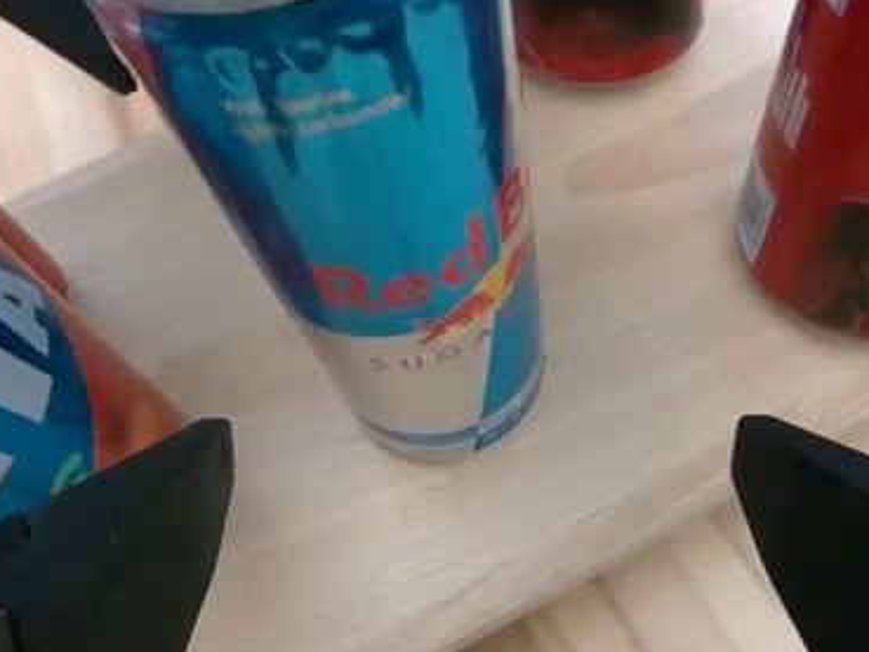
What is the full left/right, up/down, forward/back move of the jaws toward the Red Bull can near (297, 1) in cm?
Head 2.3 centimeters left, 5.8 centimeters up and 1.1 centimeters back.
